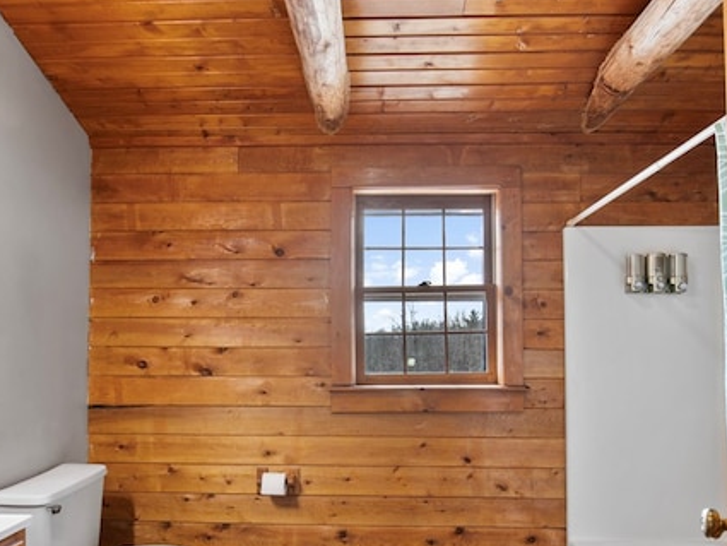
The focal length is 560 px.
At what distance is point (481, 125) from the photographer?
106 inches

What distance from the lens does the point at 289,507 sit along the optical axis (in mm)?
2548

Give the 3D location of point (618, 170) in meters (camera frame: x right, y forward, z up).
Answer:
(1.19, 2.70, 0.47)

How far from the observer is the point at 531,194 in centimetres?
269

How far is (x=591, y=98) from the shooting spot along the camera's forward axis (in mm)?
2494

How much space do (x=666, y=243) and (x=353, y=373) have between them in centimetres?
153

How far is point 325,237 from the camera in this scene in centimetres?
269

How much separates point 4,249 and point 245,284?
97 centimetres

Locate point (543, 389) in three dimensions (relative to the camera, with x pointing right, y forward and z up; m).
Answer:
(0.83, 2.57, -0.54)

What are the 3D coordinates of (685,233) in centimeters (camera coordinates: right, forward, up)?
(144, 257, 17)

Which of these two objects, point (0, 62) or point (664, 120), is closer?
point (0, 62)

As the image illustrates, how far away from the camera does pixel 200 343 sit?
8.72 feet

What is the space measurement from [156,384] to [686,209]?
103 inches

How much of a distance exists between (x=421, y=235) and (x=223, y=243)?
0.96m

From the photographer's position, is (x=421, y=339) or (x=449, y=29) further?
(x=421, y=339)

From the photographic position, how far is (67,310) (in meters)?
2.52

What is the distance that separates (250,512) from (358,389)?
775 mm

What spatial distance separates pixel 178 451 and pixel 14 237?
1163mm

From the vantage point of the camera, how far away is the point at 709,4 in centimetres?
181

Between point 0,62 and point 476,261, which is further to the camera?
point 476,261

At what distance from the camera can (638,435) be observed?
2493mm
